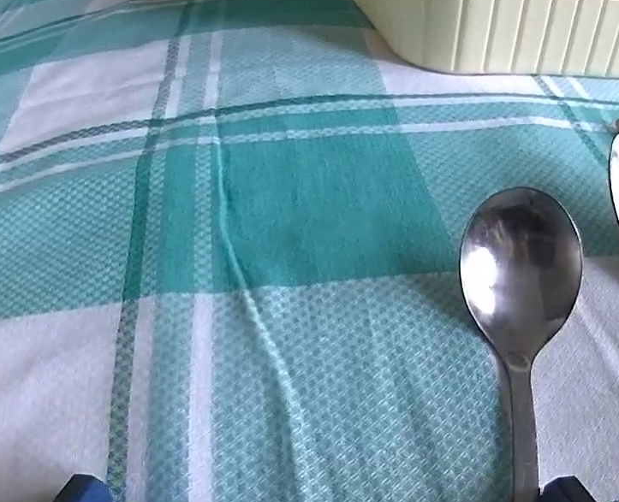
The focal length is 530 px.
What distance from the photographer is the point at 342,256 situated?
0.154 m

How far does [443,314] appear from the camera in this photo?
13.9 cm

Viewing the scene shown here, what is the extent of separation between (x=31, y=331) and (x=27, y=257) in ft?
0.108

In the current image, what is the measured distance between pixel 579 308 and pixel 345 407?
75 millimetres

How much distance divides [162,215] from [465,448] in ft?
0.382

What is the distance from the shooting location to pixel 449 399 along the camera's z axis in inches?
4.77

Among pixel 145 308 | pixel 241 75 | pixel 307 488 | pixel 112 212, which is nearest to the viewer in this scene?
pixel 307 488

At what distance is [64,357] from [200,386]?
0.042 metres

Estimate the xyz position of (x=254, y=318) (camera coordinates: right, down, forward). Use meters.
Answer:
(-0.015, 0.018, 0.140)

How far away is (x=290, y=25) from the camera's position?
0.271 meters

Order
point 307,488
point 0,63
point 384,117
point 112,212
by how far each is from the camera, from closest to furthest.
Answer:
1. point 307,488
2. point 112,212
3. point 384,117
4. point 0,63

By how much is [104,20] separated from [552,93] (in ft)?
0.883

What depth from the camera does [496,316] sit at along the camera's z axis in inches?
5.25

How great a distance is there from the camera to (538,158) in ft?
0.610

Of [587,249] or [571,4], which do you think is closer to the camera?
[587,249]

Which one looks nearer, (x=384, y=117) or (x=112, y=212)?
(x=112, y=212)

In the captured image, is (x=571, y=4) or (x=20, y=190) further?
(x=571, y=4)

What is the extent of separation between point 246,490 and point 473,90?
0.626ft

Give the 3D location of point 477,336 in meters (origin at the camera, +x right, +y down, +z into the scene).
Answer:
(0.044, 0.022, 0.134)

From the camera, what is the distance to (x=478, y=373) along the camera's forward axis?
0.413 feet

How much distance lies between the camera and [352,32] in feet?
0.860

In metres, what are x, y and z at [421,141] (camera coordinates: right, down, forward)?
(0.042, -0.042, 0.194)

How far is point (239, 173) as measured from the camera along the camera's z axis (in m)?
0.183
